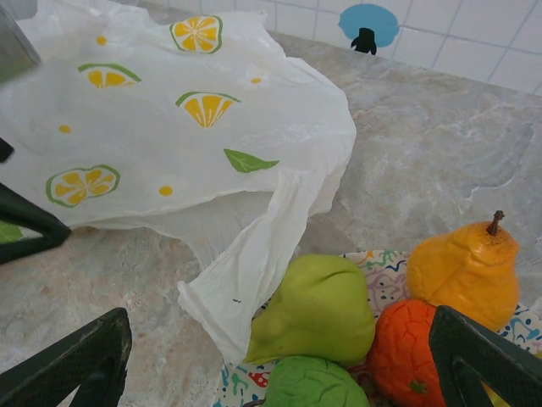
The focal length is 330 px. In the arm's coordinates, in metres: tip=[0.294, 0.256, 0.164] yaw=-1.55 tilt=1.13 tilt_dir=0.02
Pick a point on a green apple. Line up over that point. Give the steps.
Green apple: pixel (309, 383)
Going straight down, the gripper lands at: (282, 386)
Error right in the picture: about 0.013 m
Error up in the picture: about 0.001 m
Picture right, in the arm's axes = (cos(yaw), sin(yaw)) = (cos(-1.55), sin(-1.55)) = (0.021, -1.000)
Picture up, in the arm's axes = (-sin(yaw), cos(yaw)) = (1.000, 0.021)
Move = error right * picture right + error up * picture up = 0.013 * (0.021, -1.000) + 0.001 * (1.000, 0.021) = (0.001, -0.013) m
New position = tip + move = (0.294, 0.256) + (0.001, -0.013) = (0.295, 0.243) m
Length of the move = sqrt(0.001^2 + (-0.013)^2) = 0.013 m
Lined up already (within 0.02 m)? 0.013 < 0.02, so yes
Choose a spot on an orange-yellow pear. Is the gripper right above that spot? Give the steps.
Orange-yellow pear: pixel (463, 270)
Going straight down, the gripper lands at: (282, 386)
Error right in the picture: about 0.108 m
Error up in the picture: about 0.061 m
Picture right, in the arm's axes = (cos(yaw), sin(yaw)) = (cos(-1.55), sin(-1.55)) = (0.021, -1.000)
Picture up, in the arm's axes = (-sin(yaw), cos(yaw)) = (1.000, 0.021)
Move = error right * picture right + error up * picture up = 0.108 * (0.021, -1.000) + 0.061 * (1.000, 0.021) = (0.063, -0.107) m
New position = tip + move = (0.294, 0.256) + (0.063, -0.107) = (0.357, 0.149) m
Length of the move = sqrt(0.063^2 + (-0.107)^2) = 0.124 m
Lined up (within 0.02 m)? 0.124 >= 0.02, so no
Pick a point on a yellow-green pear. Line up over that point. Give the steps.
Yellow-green pear: pixel (315, 307)
Going straight down, the gripper lands at: (282, 386)
Error right in the picture: about 0.019 m
Error up in the picture: about 0.039 m
Picture right, in the arm's axes = (cos(yaw), sin(yaw)) = (cos(-1.55), sin(-1.55)) = (0.021, -1.000)
Picture up, in the arm's axes = (-sin(yaw), cos(yaw)) = (1.000, 0.021)
Move = error right * picture right + error up * picture up = 0.019 * (0.021, -1.000) + 0.039 * (1.000, 0.021) = (0.039, -0.018) m
New position = tip + move = (0.294, 0.256) + (0.039, -0.018) = (0.333, 0.238) m
Length of the move = sqrt(0.039^2 + (-0.018)^2) = 0.043 m
Lined up already (within 0.02 m)? 0.043 >= 0.02, so no
